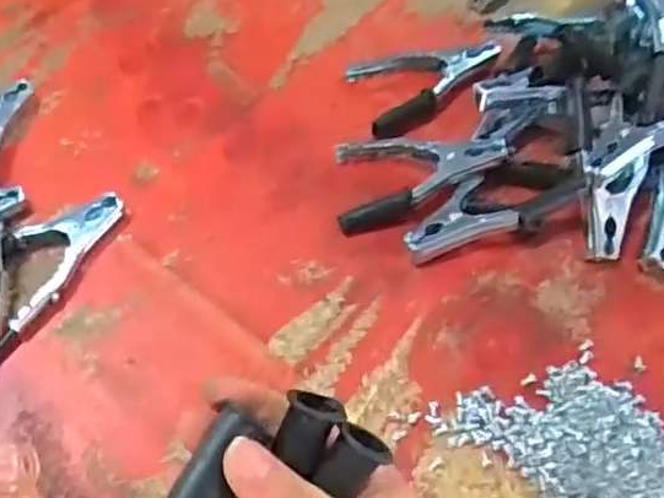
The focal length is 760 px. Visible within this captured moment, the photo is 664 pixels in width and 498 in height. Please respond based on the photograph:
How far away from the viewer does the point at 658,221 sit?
0.659 m

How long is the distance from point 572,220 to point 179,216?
32.8cm

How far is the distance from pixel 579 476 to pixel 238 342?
10.30 inches

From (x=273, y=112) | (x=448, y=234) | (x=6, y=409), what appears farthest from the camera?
(x=273, y=112)

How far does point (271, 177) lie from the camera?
665 millimetres

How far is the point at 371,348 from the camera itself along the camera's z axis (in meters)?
0.596

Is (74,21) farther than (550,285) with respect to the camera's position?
Yes

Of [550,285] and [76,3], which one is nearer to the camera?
[550,285]

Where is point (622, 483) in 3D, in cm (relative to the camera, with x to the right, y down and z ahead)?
(19.9, 16.4, 55.3)

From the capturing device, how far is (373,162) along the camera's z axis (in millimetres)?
682

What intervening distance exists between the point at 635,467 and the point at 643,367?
88mm

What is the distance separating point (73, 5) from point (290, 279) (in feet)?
1.215

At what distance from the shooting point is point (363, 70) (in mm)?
741

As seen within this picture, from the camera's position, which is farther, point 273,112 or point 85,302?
point 273,112

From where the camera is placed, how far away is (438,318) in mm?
621

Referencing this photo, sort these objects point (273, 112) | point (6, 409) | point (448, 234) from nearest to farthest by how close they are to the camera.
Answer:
1. point (6, 409)
2. point (448, 234)
3. point (273, 112)

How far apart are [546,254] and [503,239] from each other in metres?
0.036

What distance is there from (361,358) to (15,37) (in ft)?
1.505

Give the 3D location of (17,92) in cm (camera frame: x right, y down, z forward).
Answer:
(-28.3, -14.2, 66.0)

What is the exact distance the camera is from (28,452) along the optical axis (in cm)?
52.8

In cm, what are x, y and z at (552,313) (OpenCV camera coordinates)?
(17.4, 5.2, 63.6)

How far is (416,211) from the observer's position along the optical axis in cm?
64.5

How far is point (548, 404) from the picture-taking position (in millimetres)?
588
